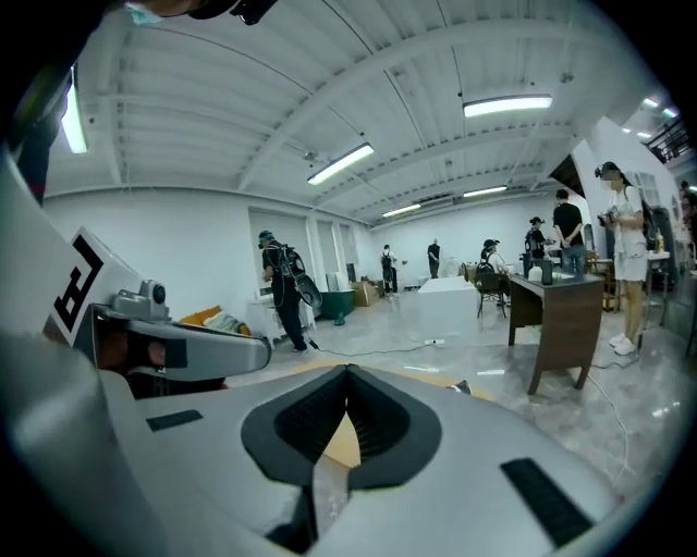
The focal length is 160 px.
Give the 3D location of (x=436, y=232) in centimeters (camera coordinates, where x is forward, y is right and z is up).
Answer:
(453.8, 266.4, 155.5)

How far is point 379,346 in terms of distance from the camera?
6.536 ft

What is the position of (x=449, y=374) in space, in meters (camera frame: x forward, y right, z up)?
(1.172, 0.860, -0.782)

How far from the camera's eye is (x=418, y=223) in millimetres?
4737

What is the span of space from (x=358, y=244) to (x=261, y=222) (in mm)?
3018

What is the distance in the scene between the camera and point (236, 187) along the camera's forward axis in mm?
2214

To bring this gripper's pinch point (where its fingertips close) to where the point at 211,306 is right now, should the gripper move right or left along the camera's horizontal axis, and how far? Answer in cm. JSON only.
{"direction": "left", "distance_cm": 207.8}

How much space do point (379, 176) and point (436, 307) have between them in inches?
99.66

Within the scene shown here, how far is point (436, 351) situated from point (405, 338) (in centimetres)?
51.7

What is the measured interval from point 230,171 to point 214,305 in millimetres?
2112

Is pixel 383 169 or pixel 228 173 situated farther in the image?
pixel 383 169

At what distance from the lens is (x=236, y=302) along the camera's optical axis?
2.395m

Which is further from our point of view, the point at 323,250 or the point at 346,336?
the point at 323,250

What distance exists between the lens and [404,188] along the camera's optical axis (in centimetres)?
375.9

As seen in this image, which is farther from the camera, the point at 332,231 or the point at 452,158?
the point at 332,231

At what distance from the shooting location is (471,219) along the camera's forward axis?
12.786 feet

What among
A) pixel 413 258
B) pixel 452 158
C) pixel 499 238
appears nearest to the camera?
pixel 452 158

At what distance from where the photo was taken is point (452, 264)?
457.5 centimetres

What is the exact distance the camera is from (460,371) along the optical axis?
1.165m

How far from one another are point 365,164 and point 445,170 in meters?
1.887

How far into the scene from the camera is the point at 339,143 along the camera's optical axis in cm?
196.5

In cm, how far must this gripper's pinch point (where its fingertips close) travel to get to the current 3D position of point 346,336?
251.7

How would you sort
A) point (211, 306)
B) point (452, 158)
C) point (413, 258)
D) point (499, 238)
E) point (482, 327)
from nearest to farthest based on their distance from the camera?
point (482, 327)
point (211, 306)
point (452, 158)
point (499, 238)
point (413, 258)

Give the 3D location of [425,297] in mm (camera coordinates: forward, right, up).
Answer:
(2039, 1008, -186)

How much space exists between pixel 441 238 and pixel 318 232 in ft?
11.880

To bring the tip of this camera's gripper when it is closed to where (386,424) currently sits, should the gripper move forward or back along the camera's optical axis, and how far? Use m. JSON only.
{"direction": "back", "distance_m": 0.040}

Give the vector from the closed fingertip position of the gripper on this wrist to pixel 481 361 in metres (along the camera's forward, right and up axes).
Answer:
(1.072, 1.229, -0.666)
